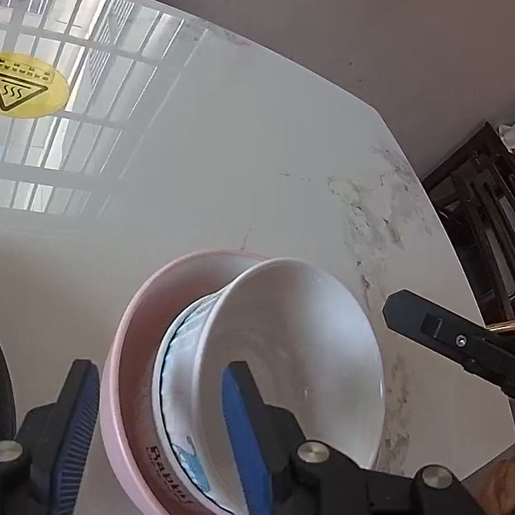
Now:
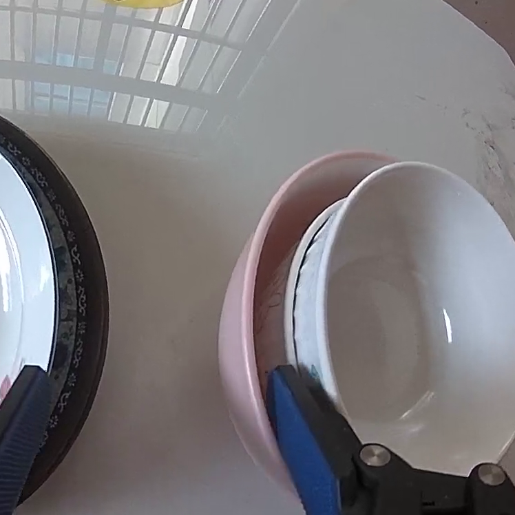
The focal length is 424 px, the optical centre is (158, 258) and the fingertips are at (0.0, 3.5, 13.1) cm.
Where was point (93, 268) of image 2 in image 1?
out of view
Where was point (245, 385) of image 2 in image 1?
[125, 465]
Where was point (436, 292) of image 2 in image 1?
[297, 365]
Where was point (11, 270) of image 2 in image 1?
out of view
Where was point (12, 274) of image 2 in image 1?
out of view
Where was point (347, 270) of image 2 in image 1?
[217, 353]
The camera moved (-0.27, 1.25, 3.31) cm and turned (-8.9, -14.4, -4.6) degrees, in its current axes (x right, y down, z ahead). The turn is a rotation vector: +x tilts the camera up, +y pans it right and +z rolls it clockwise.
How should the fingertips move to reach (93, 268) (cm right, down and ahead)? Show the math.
Match in image 1: out of view, so can't triangulate
Depth by eye ≈ 16.8 cm
Right of the camera = (x - centre x) * depth / focal length = (93 - 158) * 16.8 / 424 = -2.6 cm
Down from the camera = (y - centre y) * depth / focal length = (268 - 258) * 16.8 / 424 = 0.4 cm
From the fingertips = (right, down, depth) - fingertips = (-2.6, 0.4, 16.8) - (0.0, 3.5, 13.1) = (-2.6, -3.1, 3.7) cm
Between the fingers? no
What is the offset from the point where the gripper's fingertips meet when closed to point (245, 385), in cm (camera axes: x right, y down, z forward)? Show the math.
Match in image 1: (125, 465)
Lens distortion: too large to triangulate
Depth by eye ≈ 10.9 cm
Right of the camera ≈ 2.4 cm
Down from the camera ≈ 3.4 cm
From the fingertips = (right, down, depth) - fingertips = (2.4, 3.4, 10.9) - (0.0, 3.5, 13.1) = (2.4, -0.1, -2.2) cm
Between the fingers? maybe
